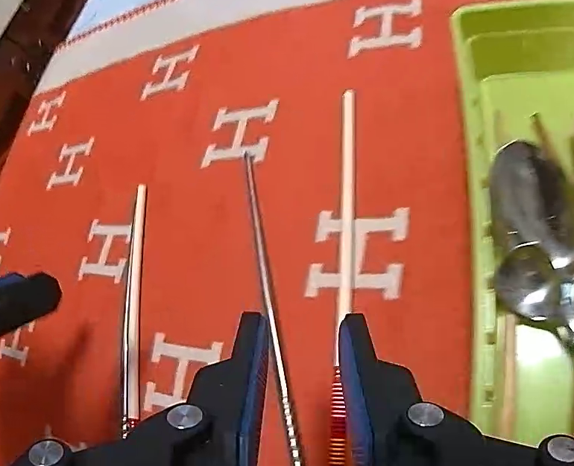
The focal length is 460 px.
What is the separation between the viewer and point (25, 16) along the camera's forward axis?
511 millimetres

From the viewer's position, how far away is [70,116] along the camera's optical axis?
15.26 inches

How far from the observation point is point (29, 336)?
0.300 m

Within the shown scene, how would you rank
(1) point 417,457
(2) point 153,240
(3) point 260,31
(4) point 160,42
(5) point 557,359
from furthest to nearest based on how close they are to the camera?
(4) point 160,42
(3) point 260,31
(2) point 153,240
(5) point 557,359
(1) point 417,457

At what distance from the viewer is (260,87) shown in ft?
0.935

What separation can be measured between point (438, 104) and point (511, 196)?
8.1 centimetres

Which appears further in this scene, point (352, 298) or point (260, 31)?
point (260, 31)

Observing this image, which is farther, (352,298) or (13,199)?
(13,199)

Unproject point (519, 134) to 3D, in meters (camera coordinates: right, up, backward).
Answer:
(0.112, 0.047, -0.196)

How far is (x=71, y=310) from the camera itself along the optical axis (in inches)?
11.32

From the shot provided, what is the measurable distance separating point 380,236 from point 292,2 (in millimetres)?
200

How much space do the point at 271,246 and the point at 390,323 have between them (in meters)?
0.075

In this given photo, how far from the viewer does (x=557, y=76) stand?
0.642ft

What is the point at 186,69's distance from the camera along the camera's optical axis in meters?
0.329

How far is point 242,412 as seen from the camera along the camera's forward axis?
0.269 ft

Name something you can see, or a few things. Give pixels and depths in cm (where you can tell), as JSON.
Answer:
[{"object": "pale wooden chopstick", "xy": [345, 228], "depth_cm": 22.1}, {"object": "thin metal chopstick", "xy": [273, 318]}]

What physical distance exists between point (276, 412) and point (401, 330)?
69 millimetres

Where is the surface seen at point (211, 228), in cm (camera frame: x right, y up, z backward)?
(-4.3, 0.2, -25.8)
